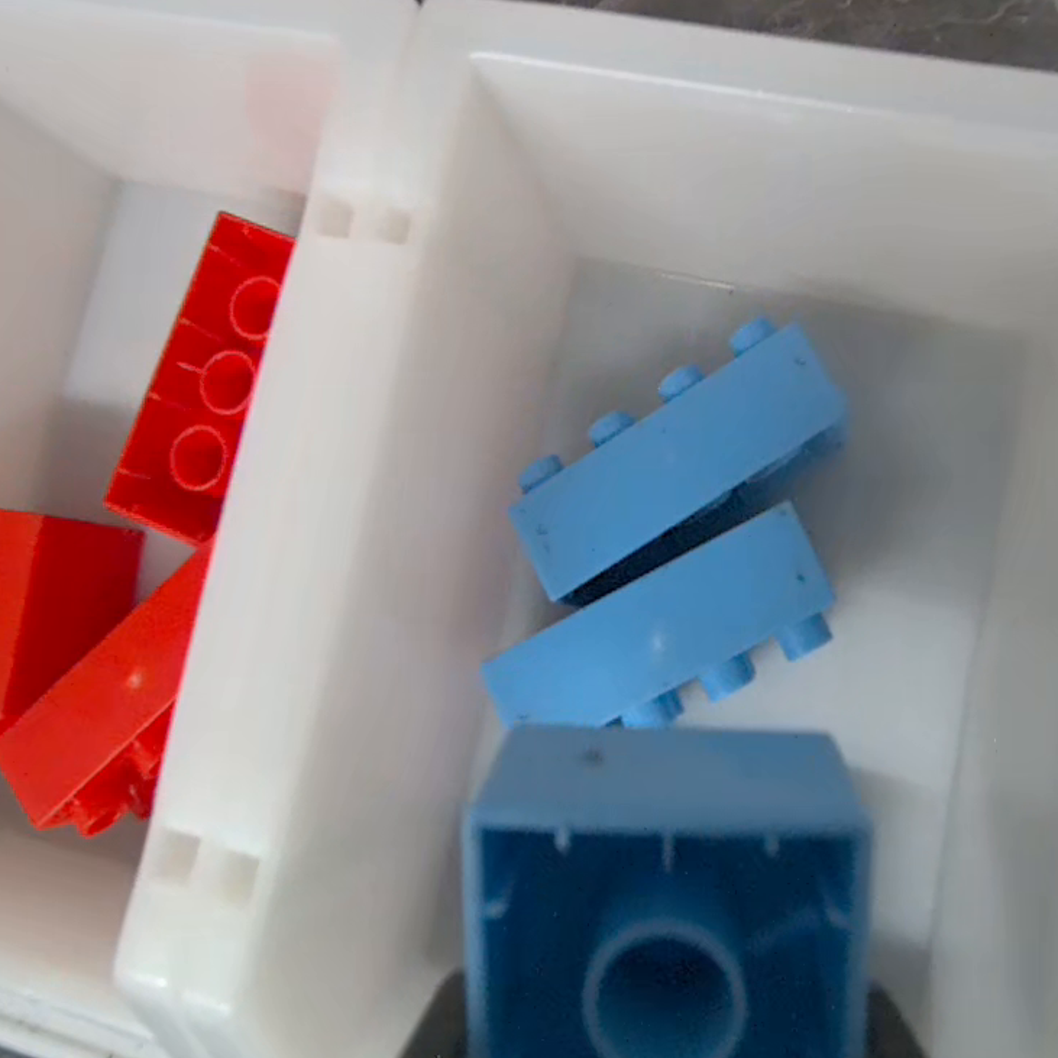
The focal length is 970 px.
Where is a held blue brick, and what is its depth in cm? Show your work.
Pixel: (662, 903)
Endpoints: (468, 1028), (864, 1028)
Size in pixels = 864 - 468 = 396 px
Actual size: about 3.1 cm
Distance from the camera = focal length * actual size / size in pixels = 970 * 3.1 / 396 = 7.6 cm
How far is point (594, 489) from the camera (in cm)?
18.0
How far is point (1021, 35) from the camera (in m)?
0.215
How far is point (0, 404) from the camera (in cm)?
21.8
